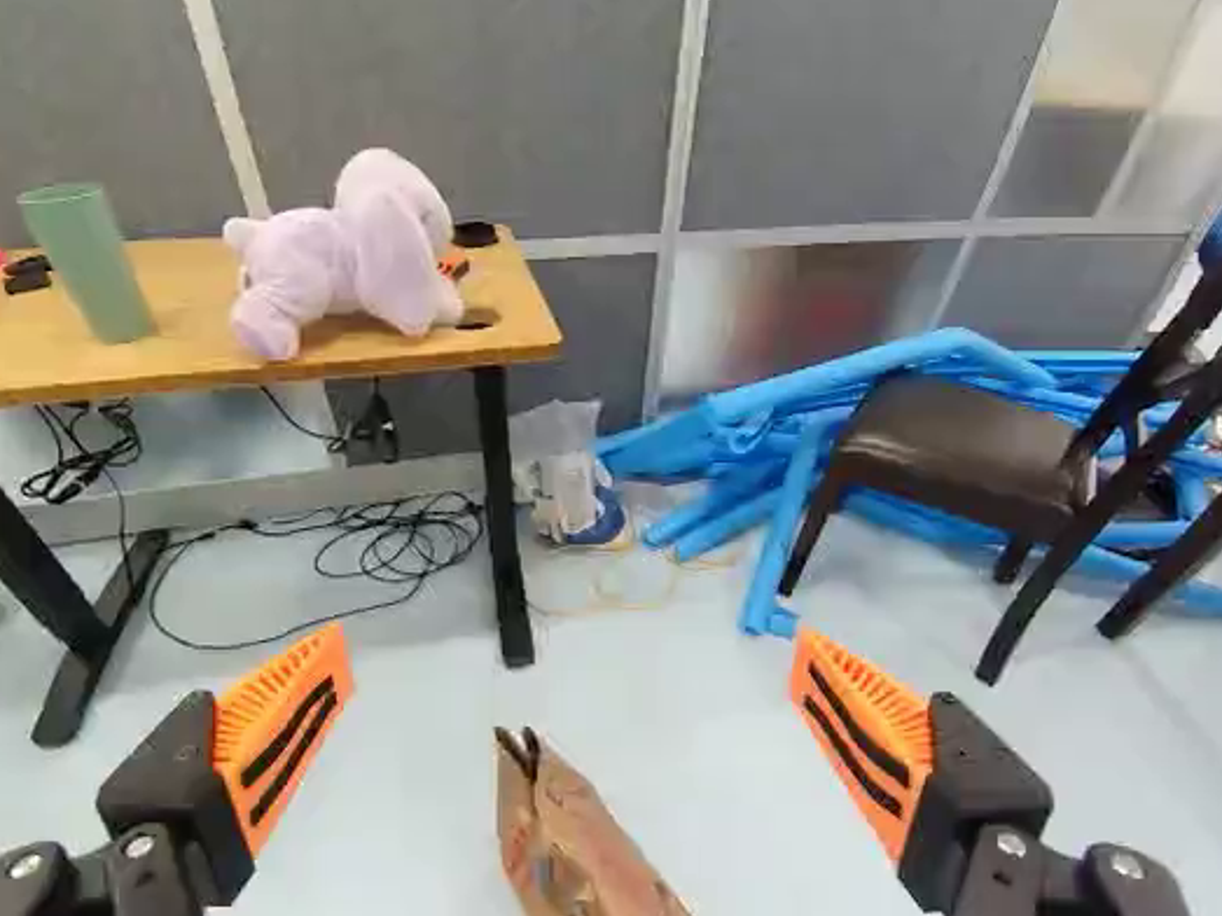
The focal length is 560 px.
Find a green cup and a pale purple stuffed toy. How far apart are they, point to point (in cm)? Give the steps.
Green cup: at (89, 262), depth: about 64.0 cm
Pale purple stuffed toy: at (346, 260), depth: about 68.5 cm
Gap across the image: about 28.5 cm
Depth gap = 68.5 - 64.0 = 4.5 cm
Distance = sqrt(gap across the image^2 + depth gap^2) = sqrt(28.5^2 + 4.5^2) = 28.9 cm
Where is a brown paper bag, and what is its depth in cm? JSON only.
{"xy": [596, 903], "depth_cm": 61.1}
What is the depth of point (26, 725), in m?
1.067
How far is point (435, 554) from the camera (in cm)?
144.5
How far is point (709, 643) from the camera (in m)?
1.238
